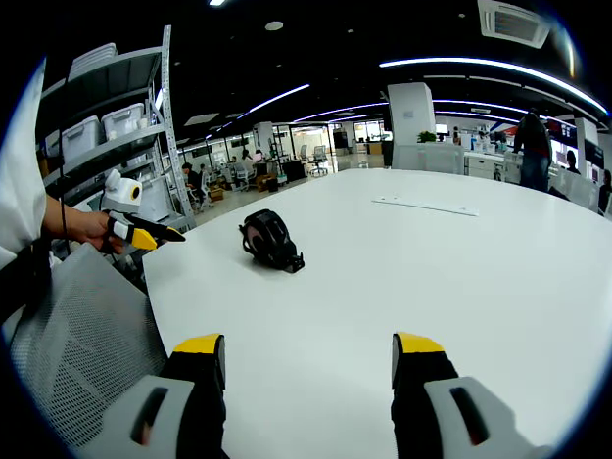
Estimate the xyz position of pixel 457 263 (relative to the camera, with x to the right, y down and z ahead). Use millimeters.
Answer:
(223, 48, 242)

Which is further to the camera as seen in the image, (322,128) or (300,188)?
(322,128)

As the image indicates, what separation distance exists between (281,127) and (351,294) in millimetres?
5641

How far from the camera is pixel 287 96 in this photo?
443.4 cm

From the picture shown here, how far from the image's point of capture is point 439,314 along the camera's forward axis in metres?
0.175

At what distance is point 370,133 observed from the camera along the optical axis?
495.0 cm

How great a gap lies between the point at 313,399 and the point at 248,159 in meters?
5.628

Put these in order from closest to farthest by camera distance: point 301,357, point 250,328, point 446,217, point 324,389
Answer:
point 324,389 → point 301,357 → point 250,328 → point 446,217

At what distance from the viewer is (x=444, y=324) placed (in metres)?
0.162

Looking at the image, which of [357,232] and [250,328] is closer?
[250,328]

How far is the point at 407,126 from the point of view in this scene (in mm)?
4182

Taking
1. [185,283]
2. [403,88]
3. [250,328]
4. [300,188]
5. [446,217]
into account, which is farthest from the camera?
[403,88]

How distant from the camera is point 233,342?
0.193m

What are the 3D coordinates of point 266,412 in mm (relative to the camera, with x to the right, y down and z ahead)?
(-33, 146, 116)

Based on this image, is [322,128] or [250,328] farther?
[322,128]

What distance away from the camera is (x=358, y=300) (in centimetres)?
22.6

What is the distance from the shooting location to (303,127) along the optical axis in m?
5.114

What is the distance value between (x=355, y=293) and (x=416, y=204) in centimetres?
36.7

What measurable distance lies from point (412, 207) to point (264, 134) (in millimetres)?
5392

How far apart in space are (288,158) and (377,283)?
207.22 inches

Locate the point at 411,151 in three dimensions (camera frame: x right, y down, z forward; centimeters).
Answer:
(60.2, -45.6, 101.8)

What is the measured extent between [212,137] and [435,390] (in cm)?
605.4

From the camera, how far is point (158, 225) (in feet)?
1.134
